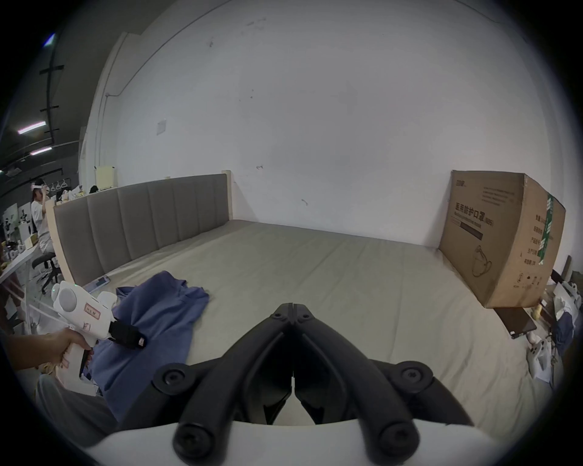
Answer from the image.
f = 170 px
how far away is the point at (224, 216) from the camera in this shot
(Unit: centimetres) 121.6
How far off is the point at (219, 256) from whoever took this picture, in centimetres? 70.9
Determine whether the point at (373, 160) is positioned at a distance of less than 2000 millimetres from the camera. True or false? True.
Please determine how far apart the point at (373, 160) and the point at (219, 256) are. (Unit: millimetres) 958
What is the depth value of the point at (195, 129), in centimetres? 121.5
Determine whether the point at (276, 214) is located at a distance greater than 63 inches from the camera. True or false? False.
